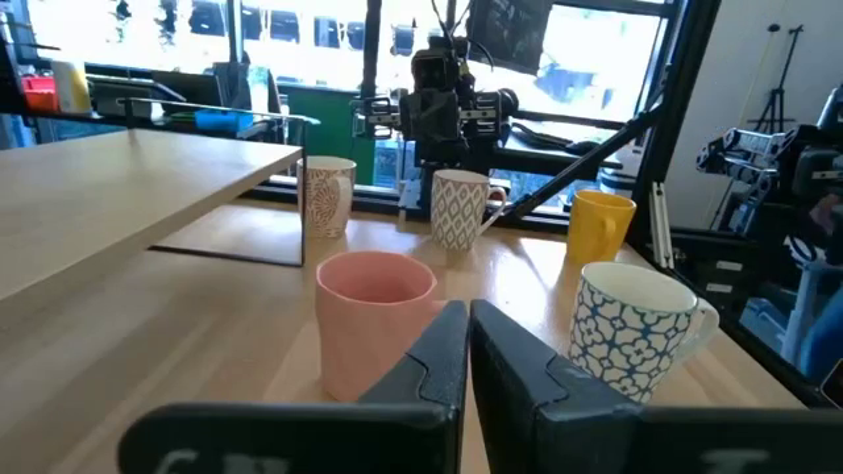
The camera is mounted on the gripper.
<question>Which way should the wrist camera pan, right or left, to push the blue-patterned cream mug out of the image soonest?</question>
<answer>left</answer>
<question>I want a half-size crop that excludes the blue-patterned cream mug. Which half do I discard, right or left?</question>
<answer>right</answer>
